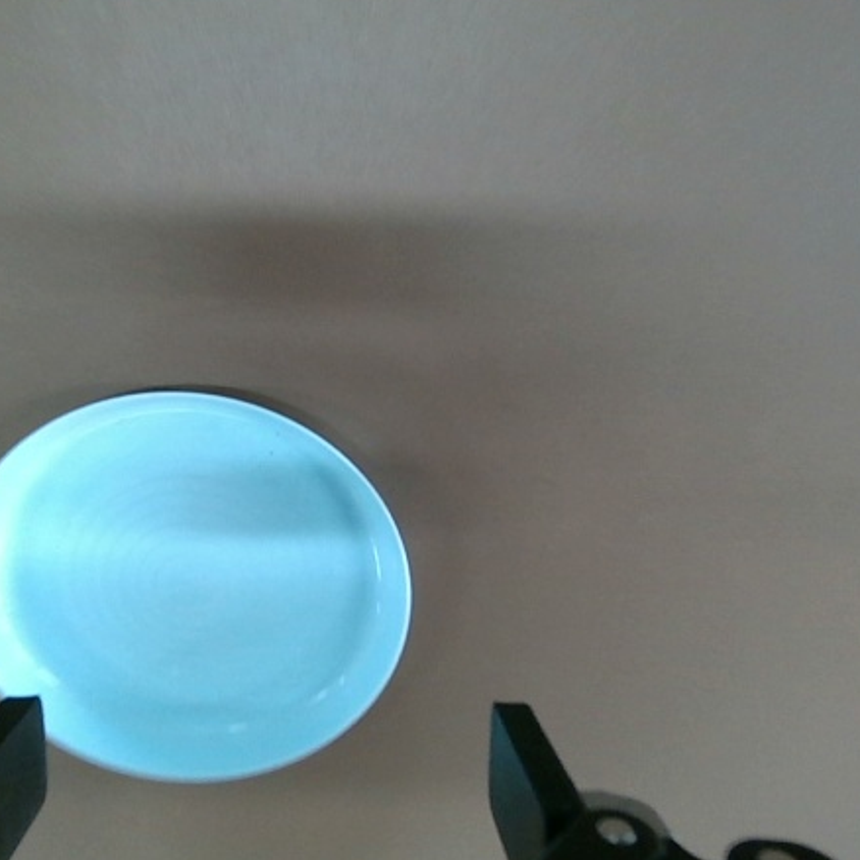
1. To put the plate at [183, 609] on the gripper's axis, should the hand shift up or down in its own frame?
down
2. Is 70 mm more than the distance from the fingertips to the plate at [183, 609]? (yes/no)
no
